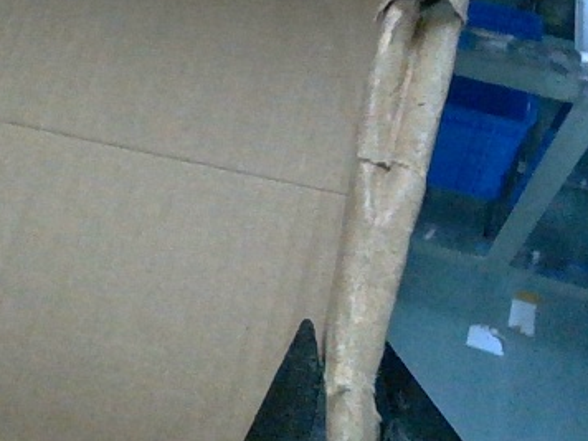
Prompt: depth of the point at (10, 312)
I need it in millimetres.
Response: 260 millimetres

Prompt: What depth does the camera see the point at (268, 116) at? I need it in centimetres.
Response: 27.5 centimetres

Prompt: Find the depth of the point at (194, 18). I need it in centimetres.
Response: 29.0 centimetres

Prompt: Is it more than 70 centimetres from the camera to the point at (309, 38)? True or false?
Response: False

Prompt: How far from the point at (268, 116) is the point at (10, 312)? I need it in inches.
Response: 5.1 inches

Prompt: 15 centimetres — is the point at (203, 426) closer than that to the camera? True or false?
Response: False

